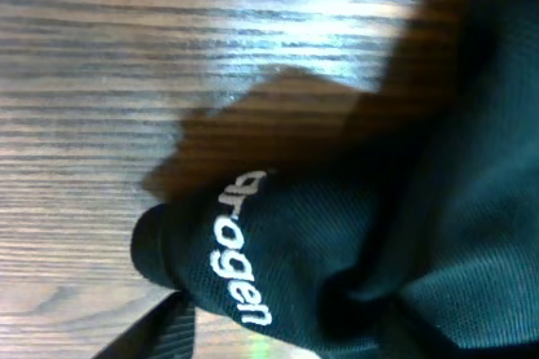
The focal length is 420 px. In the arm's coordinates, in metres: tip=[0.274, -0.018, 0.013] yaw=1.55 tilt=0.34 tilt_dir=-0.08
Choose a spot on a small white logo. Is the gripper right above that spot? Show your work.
Small white logo: pixel (229, 262)
Going straight down, the gripper lands at: (286, 315)
Gap right in the image ≈ -0.012 m
Gap up in the image ≈ 0.016 m
Image right, in the arm's axes = (cos(yaw), sin(yaw)) = (cos(1.55), sin(1.55)) = (0.021, 1.000)
Image up, in the arm's axes = (-sin(yaw), cos(yaw)) = (-1.000, 0.021)
Move = gap right × image right + gap up × image up = -0.012 × (0.021, 1.000) + 0.016 × (-1.000, 0.021) = (-0.016, -0.012) m
Target = tip + move = (0.274, -0.018) + (-0.016, -0.012) = (0.258, -0.030) m
Length of the move = √((-0.016)² + (-0.012)²) = 0.02000 m
Lined up (within 0.02 m)? 0.02000 ≥ 0.02, so no
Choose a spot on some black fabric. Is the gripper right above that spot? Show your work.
Black fabric: pixel (505, 220)
Going straight down, the gripper lands at: (286, 315)
Gap right in the image ≈ 0.041 m
Gap up in the image ≈ 0.028 m
Image right, in the arm's axes = (cos(yaw), sin(yaw)) = (cos(1.55), sin(1.55)) = (0.021, 1.000)
Image up, in the arm's axes = (-sin(yaw), cos(yaw)) = (-1.000, 0.021)
Move = gap right × image right + gap up × image up = 0.041 × (0.021, 1.000) + 0.028 × (-1.000, 0.021) = (-0.027, 0.042) m
Target = tip + move = (0.274, -0.018) + (-0.027, 0.042) = (0.247, 0.024) m
Length of the move = √((-0.027)² + 0.042²) = 0.050 m
Lined up (within 0.02 m)? 0.050 ≥ 0.02, so no
